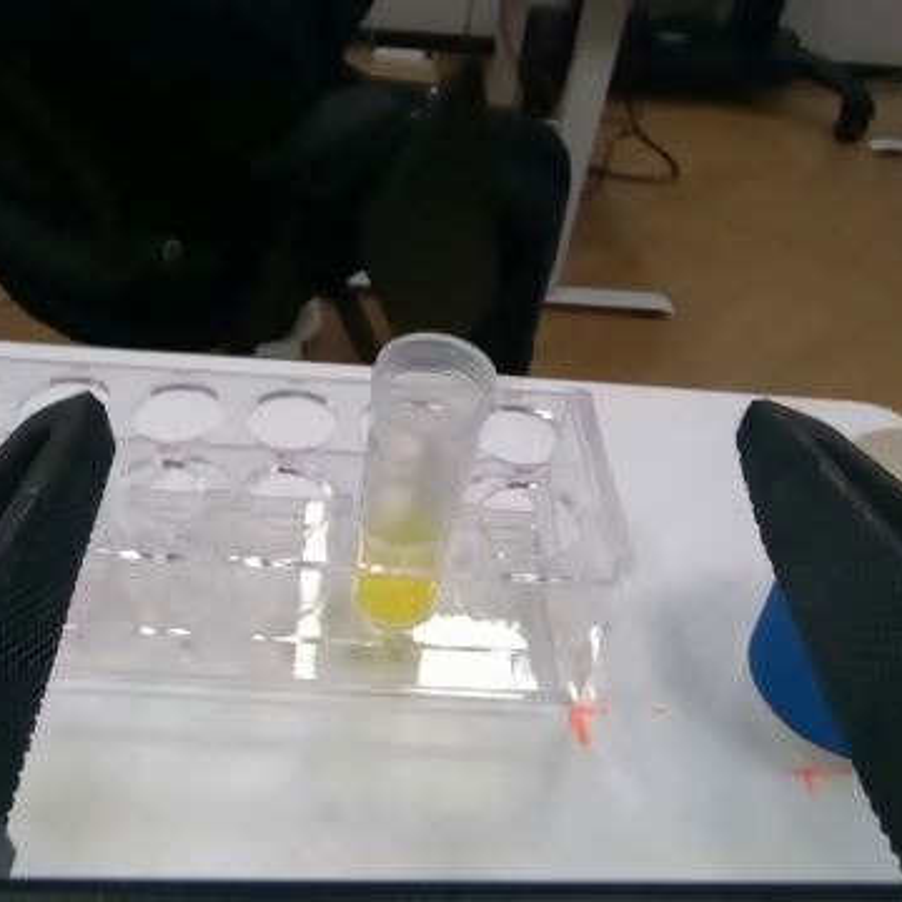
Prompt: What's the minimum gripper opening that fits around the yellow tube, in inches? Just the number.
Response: 1.0

